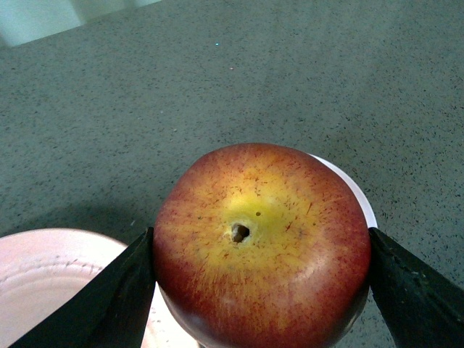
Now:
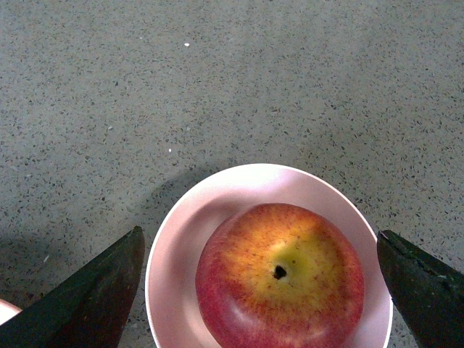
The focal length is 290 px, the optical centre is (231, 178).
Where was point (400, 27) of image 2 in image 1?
[403, 57]
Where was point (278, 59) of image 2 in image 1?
[303, 80]
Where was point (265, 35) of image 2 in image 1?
[293, 61]
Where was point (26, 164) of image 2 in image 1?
[115, 155]
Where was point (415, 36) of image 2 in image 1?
[415, 64]
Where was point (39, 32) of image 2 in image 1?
[117, 57]
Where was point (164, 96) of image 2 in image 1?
[215, 107]
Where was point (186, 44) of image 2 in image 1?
[230, 68]
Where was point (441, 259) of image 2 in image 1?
[432, 235]
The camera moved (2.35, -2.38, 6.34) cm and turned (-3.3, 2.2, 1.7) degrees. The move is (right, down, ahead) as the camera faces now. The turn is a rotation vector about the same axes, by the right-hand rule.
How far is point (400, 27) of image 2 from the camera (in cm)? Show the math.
Match in image 1: (403, 57)
Lens distortion: small
Corrected for the turn = (403, 57) rotated by (3.3, -2.2, -1.7) degrees = (389, 35)
Disparity in x = 389 − 400 = -11 px
Pixels from centre = 389 − 231 = 158 px
Depth = (focal length × move right − pixels from centre × move ahead) ÷ disparity = (290 × 2.35 − 158 × 6.34) ÷ (-11) = (681.5 − 1001.72) ÷ (-11) = -320.22 ÷ (-11) = 29.1 cm
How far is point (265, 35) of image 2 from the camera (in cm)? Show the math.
Match in image 1: (293, 61)
Lens distortion: small
Corrected for the turn = (293, 61) rotated by (3.3, -2.2, -1.7) degrees = (279, 40)
Disparity in x = 279 − 265 = 14 px
Pixels from centre = 279 − 231 = 48 px
Depth = (focal length × move right − pixels from centre × move ahead) ÷ disparity = (290 × 2.35 − 48 × 6.34) ÷ 14 = (681.5 − 304.32) ÷ 14 = 377.18 ÷ 14 = 26.9 cm
